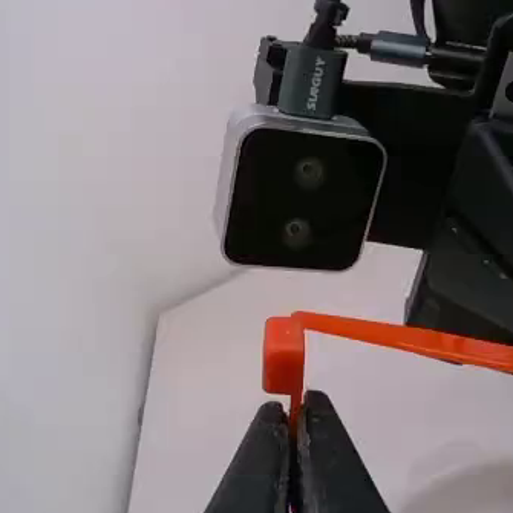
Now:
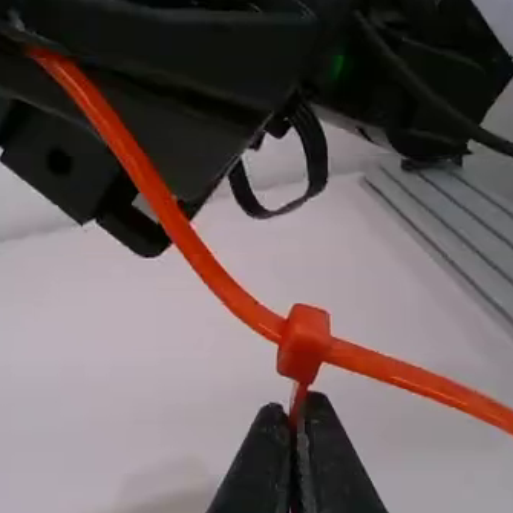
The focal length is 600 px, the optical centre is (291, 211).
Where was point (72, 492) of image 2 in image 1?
hidden
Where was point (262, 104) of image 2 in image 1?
moved
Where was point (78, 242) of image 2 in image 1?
hidden
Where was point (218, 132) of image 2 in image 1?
moved
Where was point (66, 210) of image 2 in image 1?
moved
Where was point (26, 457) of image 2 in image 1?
hidden
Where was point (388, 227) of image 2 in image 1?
out of view
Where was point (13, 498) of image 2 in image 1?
hidden
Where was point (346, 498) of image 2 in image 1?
on the gripper
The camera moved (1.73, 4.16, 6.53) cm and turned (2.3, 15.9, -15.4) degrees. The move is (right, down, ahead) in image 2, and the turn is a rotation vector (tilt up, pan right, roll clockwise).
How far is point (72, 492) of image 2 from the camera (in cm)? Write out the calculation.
In image 1: hidden, so can't triangulate
Depth ~ 45.3 cm
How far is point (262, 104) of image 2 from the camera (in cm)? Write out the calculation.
In image 1: it moved, so can't triangulate
Depth ~ 11.7 cm
